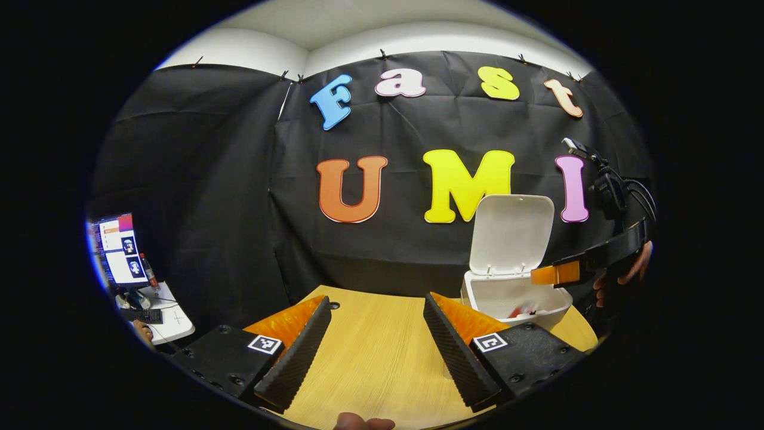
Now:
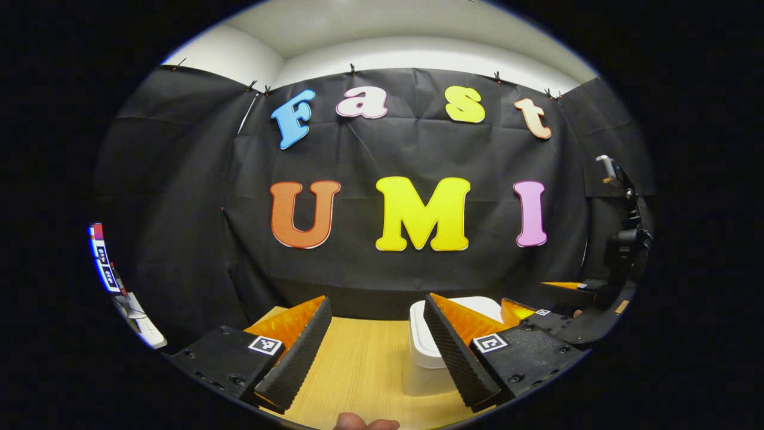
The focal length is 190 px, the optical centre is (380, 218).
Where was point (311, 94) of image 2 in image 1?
[348, 78]
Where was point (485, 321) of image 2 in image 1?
on the gripper
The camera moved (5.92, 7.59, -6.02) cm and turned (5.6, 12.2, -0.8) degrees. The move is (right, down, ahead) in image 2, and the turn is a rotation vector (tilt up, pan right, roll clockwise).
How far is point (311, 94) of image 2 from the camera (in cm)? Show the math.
Match in image 1: (348, 78)
Lens distortion: too large to triangulate
Estimated depth ≈ 72.9 cm
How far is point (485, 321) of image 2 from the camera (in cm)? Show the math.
Match in image 1: it moves with the camera, so can't triangulate
Estimated depth ≈ 8.6 cm
